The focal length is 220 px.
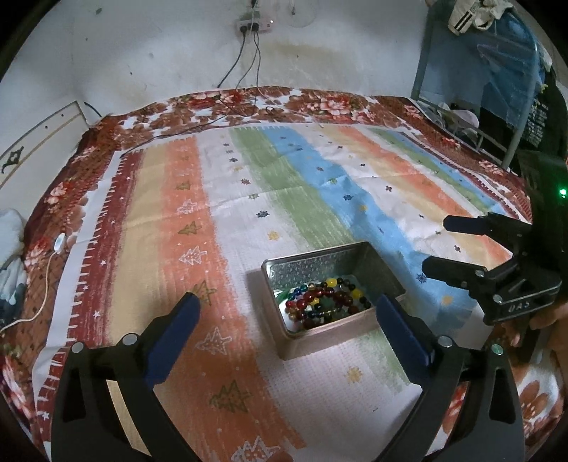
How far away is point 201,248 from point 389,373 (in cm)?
31.3

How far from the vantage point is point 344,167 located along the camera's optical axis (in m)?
0.55

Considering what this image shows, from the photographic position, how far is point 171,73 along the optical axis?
750 mm

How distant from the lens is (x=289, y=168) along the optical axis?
1.710 ft

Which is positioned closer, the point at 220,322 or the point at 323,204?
the point at 220,322

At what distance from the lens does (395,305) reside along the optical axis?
9.4cm

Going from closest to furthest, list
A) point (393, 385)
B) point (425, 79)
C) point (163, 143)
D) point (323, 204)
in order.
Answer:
point (393, 385), point (323, 204), point (163, 143), point (425, 79)

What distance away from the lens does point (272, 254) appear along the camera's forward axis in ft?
1.07

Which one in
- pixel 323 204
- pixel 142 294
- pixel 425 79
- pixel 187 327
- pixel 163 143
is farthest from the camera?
pixel 425 79

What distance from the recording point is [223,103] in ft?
2.85

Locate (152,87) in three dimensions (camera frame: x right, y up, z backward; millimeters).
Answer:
(-691, 748, -762)

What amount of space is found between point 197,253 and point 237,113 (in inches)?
29.51

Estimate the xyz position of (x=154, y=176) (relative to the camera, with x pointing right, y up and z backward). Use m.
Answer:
(-0.336, 0.148, -0.464)

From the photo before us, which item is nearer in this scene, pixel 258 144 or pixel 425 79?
pixel 258 144

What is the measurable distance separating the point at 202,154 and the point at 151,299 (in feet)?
1.44

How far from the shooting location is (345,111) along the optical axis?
968 mm

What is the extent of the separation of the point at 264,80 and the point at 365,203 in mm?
962

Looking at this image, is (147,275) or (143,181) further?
(143,181)

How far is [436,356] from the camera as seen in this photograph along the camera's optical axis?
57 millimetres

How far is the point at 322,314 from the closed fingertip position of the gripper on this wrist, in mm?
135

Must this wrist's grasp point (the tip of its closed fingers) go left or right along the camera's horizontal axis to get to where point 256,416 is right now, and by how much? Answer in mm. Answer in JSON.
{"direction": "left", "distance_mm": 30}

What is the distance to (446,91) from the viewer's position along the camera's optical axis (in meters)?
1.17

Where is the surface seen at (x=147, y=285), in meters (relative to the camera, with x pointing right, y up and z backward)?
(-0.198, -0.072, -0.256)

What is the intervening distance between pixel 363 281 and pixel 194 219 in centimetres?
29.8

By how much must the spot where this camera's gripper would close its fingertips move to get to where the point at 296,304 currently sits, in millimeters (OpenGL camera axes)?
(11, -49, -124)

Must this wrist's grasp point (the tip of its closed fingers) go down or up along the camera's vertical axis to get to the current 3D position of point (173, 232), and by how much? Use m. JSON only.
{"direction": "up", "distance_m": 0.039}

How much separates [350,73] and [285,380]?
1.46 meters
